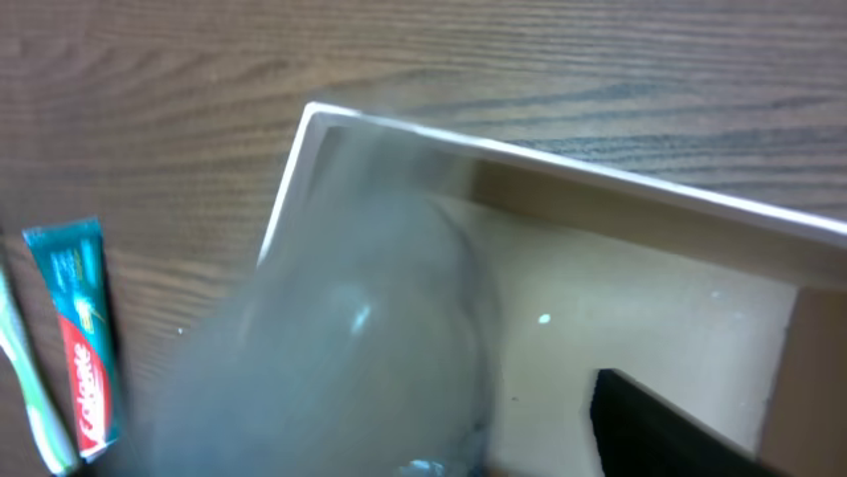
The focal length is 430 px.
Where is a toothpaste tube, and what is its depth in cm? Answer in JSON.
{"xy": [66, 245], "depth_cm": 23.7}
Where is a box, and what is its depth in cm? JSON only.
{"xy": [671, 282], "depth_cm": 18.8}
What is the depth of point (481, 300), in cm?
20.2
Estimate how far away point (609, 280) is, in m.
0.193
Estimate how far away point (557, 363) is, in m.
0.194
